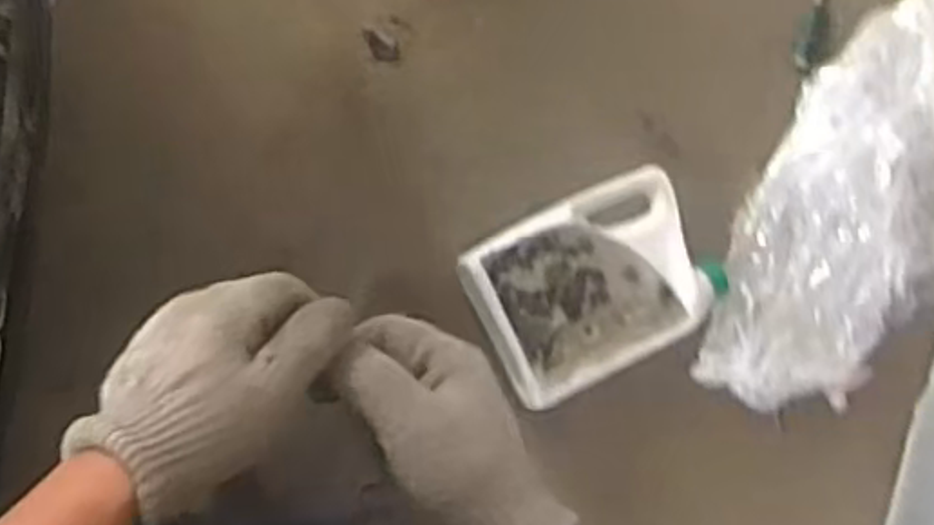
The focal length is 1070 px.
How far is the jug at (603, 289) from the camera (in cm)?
138.4
